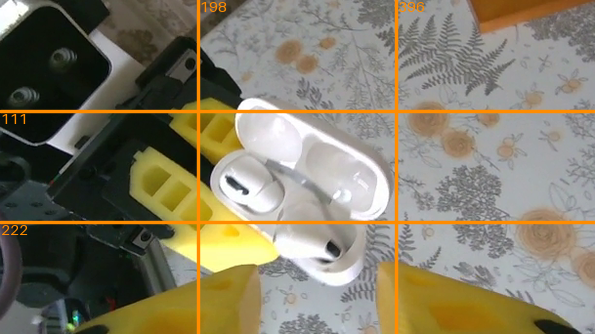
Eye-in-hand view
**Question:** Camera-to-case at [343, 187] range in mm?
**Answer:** 116

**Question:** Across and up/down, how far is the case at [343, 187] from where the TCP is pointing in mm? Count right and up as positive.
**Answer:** [+8, +8]

